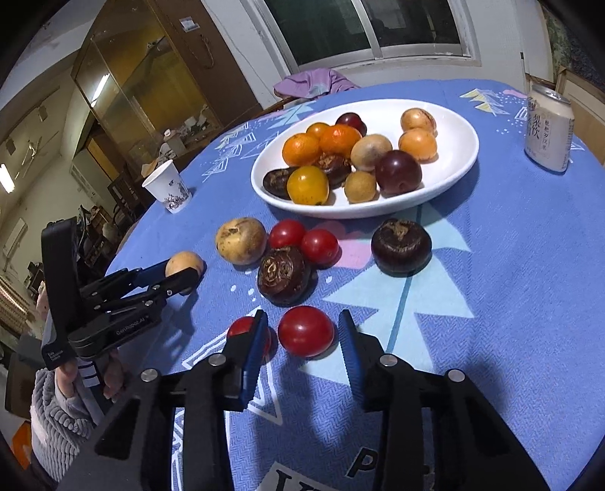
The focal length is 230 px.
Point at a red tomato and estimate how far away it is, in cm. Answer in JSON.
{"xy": [305, 331], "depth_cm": 12.3}
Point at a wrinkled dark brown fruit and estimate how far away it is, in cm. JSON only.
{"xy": [284, 271], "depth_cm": 15.3}
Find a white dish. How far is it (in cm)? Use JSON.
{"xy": [381, 115], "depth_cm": 27.4}
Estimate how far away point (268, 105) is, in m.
1.273
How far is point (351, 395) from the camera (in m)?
0.113
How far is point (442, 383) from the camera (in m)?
0.066
